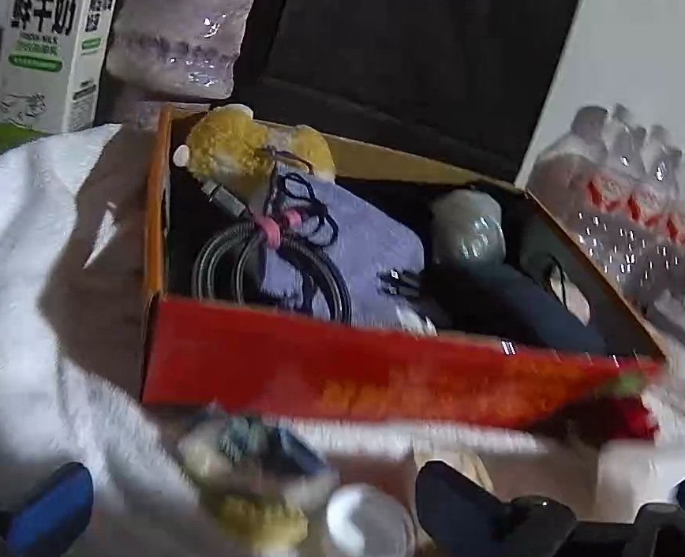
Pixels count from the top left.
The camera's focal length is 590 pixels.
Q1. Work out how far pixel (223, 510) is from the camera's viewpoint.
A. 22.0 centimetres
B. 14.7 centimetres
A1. A.

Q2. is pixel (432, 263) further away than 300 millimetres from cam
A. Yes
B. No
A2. A.

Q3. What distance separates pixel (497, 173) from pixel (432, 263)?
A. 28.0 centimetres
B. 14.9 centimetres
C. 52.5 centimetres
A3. B.

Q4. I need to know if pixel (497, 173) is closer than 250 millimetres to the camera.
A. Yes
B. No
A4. B.

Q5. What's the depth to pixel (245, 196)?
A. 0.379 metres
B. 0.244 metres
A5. A.

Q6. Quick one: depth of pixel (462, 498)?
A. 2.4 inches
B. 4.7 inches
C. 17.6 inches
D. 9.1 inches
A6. B.

